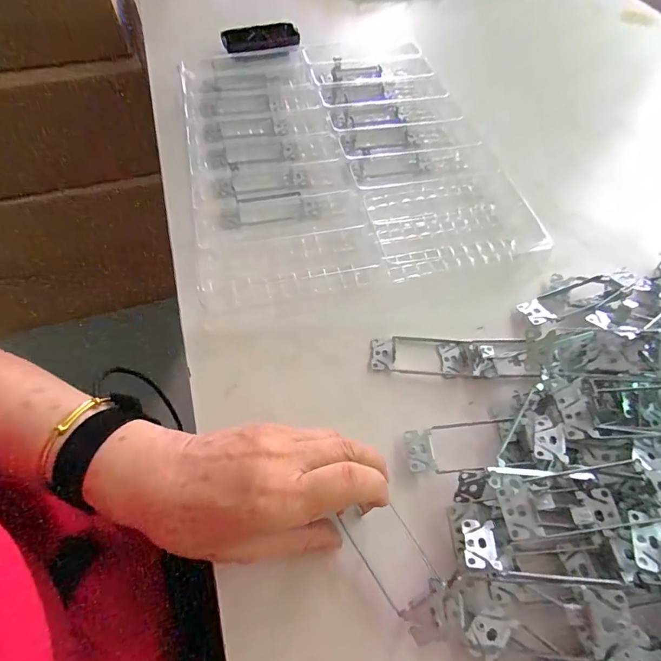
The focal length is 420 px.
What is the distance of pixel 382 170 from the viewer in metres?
0.49

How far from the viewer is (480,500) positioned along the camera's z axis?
296 millimetres

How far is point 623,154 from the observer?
0.52 meters

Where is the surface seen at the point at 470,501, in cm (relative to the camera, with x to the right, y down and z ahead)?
(10.0, 12.1, 29.7)

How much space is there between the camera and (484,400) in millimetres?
346

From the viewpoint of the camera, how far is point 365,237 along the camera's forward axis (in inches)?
17.02

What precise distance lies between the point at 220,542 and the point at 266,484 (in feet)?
0.15

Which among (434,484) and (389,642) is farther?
(434,484)

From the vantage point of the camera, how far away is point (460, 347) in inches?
14.57

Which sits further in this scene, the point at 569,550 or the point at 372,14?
the point at 372,14

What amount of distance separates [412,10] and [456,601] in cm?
89.9

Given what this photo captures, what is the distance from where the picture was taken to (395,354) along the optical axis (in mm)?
362

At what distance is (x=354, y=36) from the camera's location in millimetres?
752

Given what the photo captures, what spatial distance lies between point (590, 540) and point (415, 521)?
0.11 meters

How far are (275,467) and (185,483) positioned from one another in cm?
5.0

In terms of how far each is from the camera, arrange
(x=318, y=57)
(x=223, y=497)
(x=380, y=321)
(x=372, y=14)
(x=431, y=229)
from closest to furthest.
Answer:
(x=223, y=497), (x=380, y=321), (x=431, y=229), (x=318, y=57), (x=372, y=14)

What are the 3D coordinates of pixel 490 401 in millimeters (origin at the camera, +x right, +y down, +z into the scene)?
(133, 59, 345)

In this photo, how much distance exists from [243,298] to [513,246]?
0.28m

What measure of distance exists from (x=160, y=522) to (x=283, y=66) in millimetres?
586

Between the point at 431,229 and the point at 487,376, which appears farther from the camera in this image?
the point at 431,229

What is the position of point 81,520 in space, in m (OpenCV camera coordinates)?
(-0.179, 0.137, 0.301)

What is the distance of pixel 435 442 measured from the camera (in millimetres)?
320

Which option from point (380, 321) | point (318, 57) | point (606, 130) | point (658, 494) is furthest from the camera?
point (318, 57)
